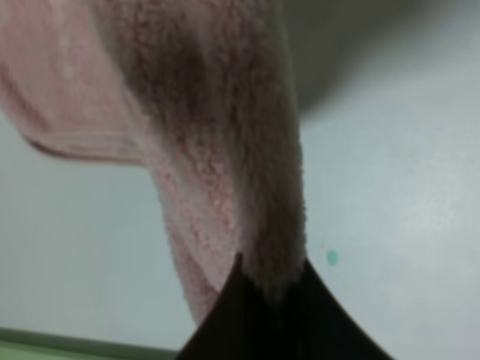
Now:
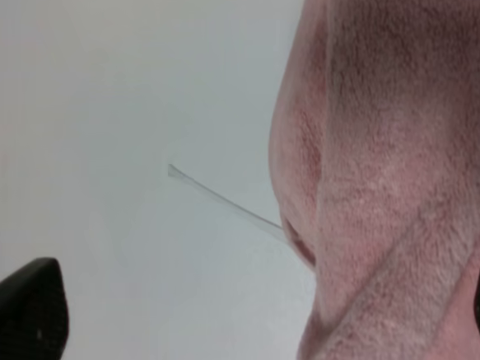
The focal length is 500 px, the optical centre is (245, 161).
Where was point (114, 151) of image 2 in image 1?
out of view
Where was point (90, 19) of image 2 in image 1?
out of view
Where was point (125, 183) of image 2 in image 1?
out of view
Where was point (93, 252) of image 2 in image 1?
out of view
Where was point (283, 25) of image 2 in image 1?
out of view
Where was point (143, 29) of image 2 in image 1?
out of view
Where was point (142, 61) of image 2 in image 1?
out of view
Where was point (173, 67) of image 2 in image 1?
out of view
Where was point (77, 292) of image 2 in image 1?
out of view
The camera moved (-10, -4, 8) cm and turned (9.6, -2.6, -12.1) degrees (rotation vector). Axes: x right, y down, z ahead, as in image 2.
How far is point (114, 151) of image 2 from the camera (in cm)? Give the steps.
In image 1: out of view, so can't triangulate
Depth by eye ≈ 26.2 cm
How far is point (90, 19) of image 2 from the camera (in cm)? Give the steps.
In image 1: out of view, so can't triangulate
Depth by eye ≈ 25.6 cm
